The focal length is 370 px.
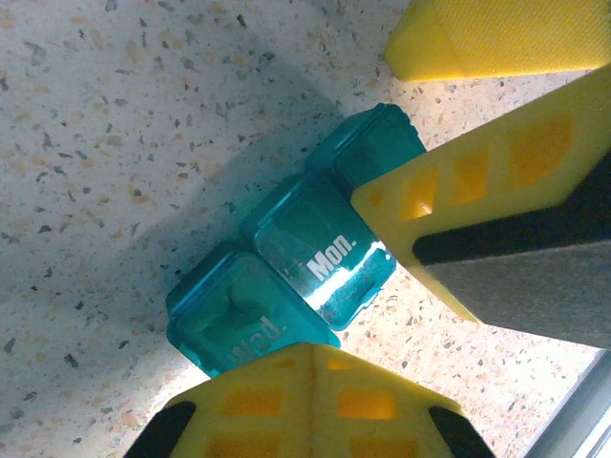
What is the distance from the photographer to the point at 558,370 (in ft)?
0.641

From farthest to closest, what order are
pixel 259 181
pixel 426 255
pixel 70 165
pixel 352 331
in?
pixel 352 331
pixel 259 181
pixel 70 165
pixel 426 255

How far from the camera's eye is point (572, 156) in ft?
0.154

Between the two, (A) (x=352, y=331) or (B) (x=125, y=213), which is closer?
(B) (x=125, y=213)

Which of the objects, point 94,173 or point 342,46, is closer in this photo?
point 94,173

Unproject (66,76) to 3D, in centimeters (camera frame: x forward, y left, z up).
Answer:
(8.9, 5.8, 3.7)

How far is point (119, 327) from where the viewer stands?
102 mm

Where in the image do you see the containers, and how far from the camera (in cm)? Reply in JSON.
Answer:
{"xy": [286, 277], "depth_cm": 9.5}

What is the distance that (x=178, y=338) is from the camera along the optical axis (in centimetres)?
8.6

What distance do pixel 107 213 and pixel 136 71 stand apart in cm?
3.8

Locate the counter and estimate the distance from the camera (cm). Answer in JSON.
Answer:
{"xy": [115, 143], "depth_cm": 9.6}

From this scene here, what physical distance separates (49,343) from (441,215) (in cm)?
10.0

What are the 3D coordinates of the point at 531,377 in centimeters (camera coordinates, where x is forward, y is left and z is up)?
(18.6, -11.4, -7.5)

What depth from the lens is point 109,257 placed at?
3.87 inches

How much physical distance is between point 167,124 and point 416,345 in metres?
0.122

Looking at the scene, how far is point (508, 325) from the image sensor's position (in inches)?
3.21

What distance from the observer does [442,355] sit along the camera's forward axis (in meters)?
0.157

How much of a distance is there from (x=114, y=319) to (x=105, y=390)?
0.021m

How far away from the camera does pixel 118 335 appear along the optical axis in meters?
0.102
